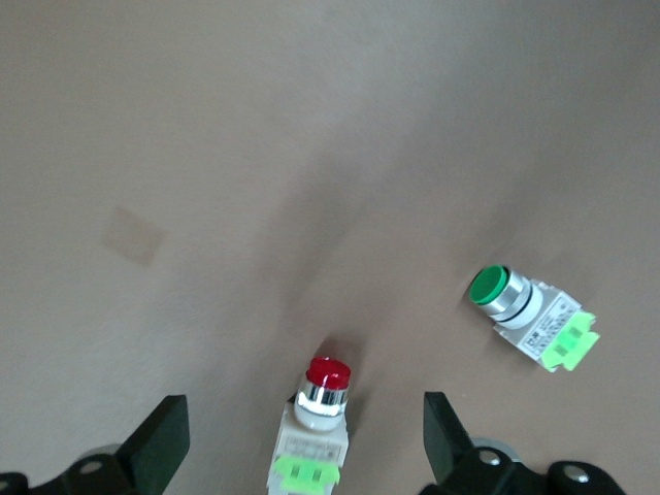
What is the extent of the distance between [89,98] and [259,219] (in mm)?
105

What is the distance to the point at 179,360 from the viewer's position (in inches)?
8.90

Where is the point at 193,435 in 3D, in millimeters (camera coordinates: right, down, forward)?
(-82, 108, 234)

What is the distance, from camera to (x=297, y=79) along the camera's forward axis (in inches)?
8.15

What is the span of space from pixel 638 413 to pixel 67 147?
0.367m

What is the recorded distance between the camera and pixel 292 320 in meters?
0.226

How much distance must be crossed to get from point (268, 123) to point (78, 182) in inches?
4.11

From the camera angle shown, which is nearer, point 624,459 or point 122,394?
point 122,394

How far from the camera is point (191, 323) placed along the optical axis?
0.732ft

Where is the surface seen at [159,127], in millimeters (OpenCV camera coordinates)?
(-90, -65, 207)

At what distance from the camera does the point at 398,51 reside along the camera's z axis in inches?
8.18

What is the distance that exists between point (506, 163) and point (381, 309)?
4.22 inches

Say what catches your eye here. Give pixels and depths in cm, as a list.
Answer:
- green push button [527,315]: 20.6 cm
- red button [325,407]: 20.8 cm

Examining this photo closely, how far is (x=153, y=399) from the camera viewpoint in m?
0.229

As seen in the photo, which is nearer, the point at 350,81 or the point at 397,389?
the point at 350,81

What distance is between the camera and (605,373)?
24.3cm

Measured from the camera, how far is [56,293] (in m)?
0.216

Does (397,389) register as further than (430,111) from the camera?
Yes
